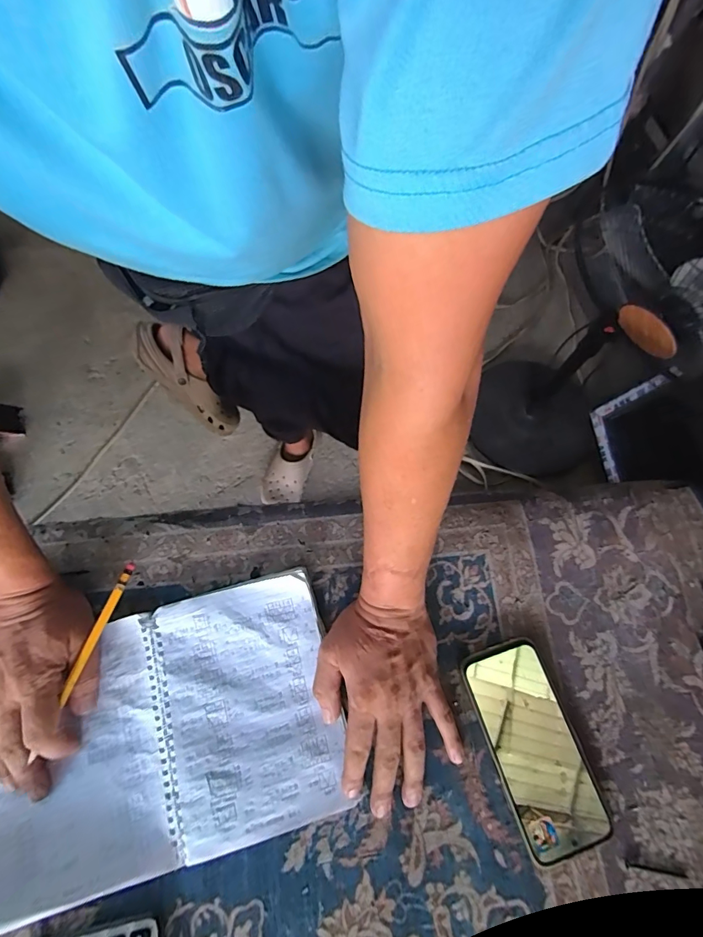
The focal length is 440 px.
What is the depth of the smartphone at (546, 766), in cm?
38.2
